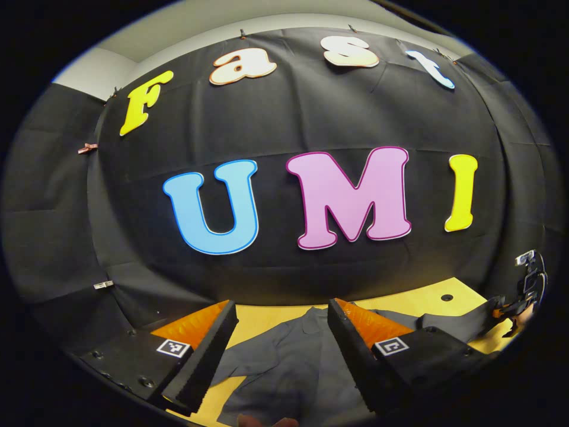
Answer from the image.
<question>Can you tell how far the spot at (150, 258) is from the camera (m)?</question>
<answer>0.635 m</answer>
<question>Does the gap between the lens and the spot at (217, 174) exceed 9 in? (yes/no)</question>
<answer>yes</answer>
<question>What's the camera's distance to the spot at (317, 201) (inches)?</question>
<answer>20.5 in</answer>
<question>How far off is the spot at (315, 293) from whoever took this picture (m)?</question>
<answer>0.633 m</answer>
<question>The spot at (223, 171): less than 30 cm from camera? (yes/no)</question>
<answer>no</answer>
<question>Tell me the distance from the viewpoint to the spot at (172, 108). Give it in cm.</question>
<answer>49.5 cm</answer>
